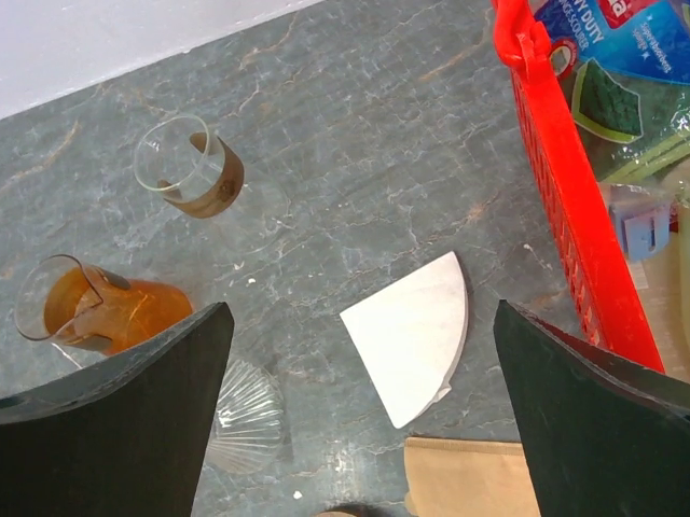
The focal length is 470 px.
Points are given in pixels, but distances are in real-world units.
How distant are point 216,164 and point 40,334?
19.6cm

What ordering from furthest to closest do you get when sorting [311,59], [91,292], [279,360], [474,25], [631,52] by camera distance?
1. [311,59]
2. [474,25]
3. [279,360]
4. [91,292]
5. [631,52]

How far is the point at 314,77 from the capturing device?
0.542 metres

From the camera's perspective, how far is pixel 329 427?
1.318 feet

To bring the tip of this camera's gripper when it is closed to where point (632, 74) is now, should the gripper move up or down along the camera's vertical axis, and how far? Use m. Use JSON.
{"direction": "up", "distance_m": 0.111}

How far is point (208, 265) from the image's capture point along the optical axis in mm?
502

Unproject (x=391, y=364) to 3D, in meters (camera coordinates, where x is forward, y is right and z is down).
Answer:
(0.397, 0.041, 0.091)

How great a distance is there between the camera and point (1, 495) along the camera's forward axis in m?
0.061

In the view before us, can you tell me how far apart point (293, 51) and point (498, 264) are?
0.365 metres

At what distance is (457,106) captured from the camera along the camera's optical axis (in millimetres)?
466

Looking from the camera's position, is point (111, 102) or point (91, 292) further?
point (111, 102)

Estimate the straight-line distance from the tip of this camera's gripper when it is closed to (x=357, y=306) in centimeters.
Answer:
28.1

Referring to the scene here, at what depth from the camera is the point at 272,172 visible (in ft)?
1.689

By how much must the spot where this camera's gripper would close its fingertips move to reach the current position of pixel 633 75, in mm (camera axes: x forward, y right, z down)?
(75, 140, -110)

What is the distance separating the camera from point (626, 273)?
15.1 cm

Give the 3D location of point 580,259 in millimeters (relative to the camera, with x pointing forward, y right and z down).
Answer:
(159, 83, 0)

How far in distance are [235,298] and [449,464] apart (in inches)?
10.08

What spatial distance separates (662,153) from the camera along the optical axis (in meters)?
0.234

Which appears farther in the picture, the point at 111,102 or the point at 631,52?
the point at 111,102

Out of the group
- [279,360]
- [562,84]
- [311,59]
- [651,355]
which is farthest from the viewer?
[311,59]

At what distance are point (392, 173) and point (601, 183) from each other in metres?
0.242

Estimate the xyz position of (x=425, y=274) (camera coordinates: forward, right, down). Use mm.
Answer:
(413, 72, 14)

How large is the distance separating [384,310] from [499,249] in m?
0.116

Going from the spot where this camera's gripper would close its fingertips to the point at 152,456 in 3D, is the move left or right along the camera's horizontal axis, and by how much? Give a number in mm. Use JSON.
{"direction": "left", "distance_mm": 45}

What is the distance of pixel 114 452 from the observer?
3.27 inches

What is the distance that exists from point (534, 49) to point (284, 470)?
1.212ft
